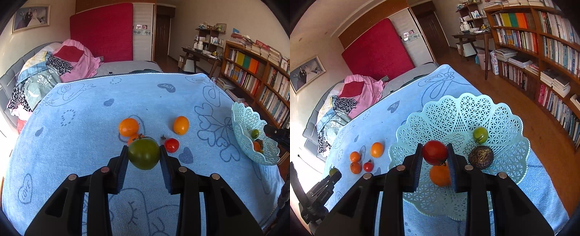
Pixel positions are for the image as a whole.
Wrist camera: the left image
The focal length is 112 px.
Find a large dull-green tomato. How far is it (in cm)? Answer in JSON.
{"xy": [144, 155], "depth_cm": 10.1}
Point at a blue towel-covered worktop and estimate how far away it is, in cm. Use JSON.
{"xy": [81, 145], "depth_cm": 20.2}
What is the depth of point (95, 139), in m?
0.22
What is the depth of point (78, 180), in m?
0.06
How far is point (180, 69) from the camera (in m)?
2.62
